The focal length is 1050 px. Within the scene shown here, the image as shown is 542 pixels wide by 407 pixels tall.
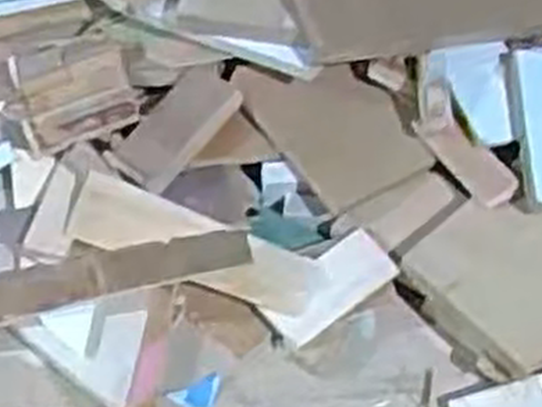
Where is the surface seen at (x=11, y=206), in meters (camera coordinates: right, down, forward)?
(-0.183, 0.002, 0.743)

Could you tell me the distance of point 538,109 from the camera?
0.739 meters

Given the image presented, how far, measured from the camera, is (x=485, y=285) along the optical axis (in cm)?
69.4

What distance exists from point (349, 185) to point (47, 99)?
0.227 metres

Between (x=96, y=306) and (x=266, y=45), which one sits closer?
(x=96, y=306)

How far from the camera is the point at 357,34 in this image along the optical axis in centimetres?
74.6

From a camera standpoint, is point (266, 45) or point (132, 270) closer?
point (132, 270)

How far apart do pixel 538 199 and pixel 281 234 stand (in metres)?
0.177

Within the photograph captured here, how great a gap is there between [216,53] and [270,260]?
164 millimetres

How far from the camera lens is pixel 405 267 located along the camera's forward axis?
70.0cm

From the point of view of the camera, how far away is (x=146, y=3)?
0.777m

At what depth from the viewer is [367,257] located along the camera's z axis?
27.86 inches

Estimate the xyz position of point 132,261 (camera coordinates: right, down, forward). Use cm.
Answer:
(-8.9, 3.8, 67.9)

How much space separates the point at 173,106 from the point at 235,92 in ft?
0.151

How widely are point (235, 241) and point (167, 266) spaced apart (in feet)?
0.158

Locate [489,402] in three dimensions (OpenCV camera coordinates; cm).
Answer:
(14.1, 12.8, 67.7)

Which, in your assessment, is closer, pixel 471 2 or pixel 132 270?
pixel 132 270

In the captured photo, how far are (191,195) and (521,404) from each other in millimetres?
267

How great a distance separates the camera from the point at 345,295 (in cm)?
69.8

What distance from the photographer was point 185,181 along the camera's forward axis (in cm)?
74.8

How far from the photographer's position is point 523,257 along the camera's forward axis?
2.292 ft
